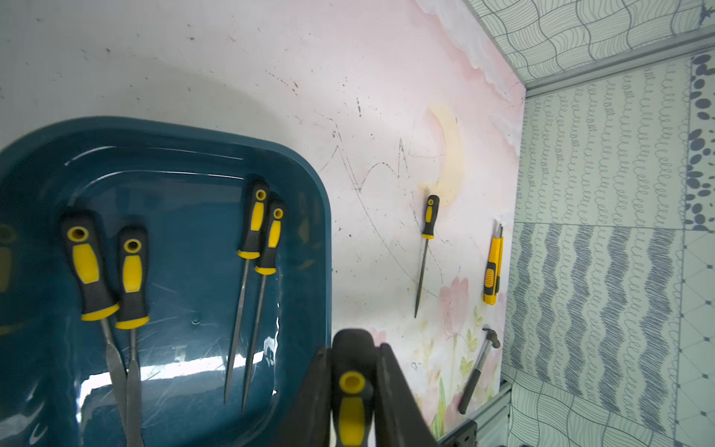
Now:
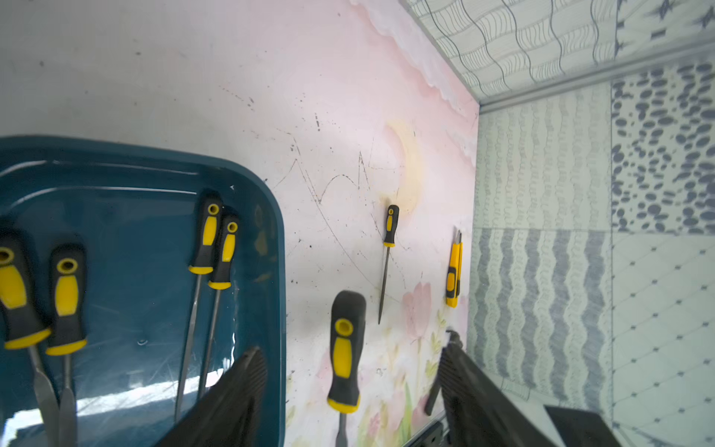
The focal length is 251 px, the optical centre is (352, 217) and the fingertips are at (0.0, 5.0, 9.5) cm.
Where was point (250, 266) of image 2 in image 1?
[294, 253]
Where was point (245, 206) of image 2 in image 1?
[290, 192]
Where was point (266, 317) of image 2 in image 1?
[309, 304]
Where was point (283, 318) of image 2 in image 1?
[329, 306]
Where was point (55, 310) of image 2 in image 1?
[122, 287]
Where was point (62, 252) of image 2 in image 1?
[128, 232]
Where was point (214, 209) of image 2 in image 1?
[261, 195]
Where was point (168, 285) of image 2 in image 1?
[219, 268]
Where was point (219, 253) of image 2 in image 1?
[266, 239]
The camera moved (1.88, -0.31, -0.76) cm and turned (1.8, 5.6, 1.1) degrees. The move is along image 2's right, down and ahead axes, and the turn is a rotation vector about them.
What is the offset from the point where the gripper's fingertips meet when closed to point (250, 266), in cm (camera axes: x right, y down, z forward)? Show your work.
Same point in image 1: (294, 253)
Lens distortion: small
With the camera's turn undone = (294, 253) rotated by (-1.8, -5.6, -1.1) degrees = (268, 264)
Disparity in x = 268 − 250 = 18 px
Pixels from centre = 268 − 352 = -84 px
Depth = (focal length × move right − pixels from centre × move ahead) ÷ disparity = (251 × 1.88 − (-84) × (-0.76)) ÷ 18 = (471.88 − 63.84) ÷ 18 = 408.04 ÷ 18 = 22.7 cm
Right of the camera ≈ -9.2 cm
Down from the camera ≈ 4.1 cm
From the fingertips = (right, down, depth) − fingertips = (-9.2, 4.1, 22.7) − (0.0, 5.0, 9.5) = (-9.2, -0.9, 13.2) cm
Is that point where the fingertips would close? no
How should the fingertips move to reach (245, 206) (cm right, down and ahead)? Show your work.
Same point in image 1: (290, 192)
Lens distortion: small
With the camera's turn undone = (290, 192) rotated by (-1.8, -5.6, -1.1) degrees = (263, 201)
Disparity in x = 263 − 245 = 18 px
Pixels from centre = 263 − 352 = -89 px
Depth = (focal length × move right − pixels from centre × move ahead) ÷ disparity = (251 × 1.88 − (-89) × (-0.76)) ÷ 18 = (471.88 − 67.64) ÷ 18 = 404.24 ÷ 18 = 22.5 cm
Right of the camera = (x − centre x) × depth ÷ focal length = (245 − 352) × 22.5 ÷ 251 = -9.6 cm
Down from the camera = (y − centre y) × depth ÷ focal length = (206 − 217) × 22.5 ÷ 251 = -1.0 cm
From the fingertips = (right, down, depth) − fingertips = (-9.6, -1.0, 22.5) − (0.0, 5.0, 9.5) = (-9.6, -6.0, 13.0) cm
Is that point where the fingertips would close? no
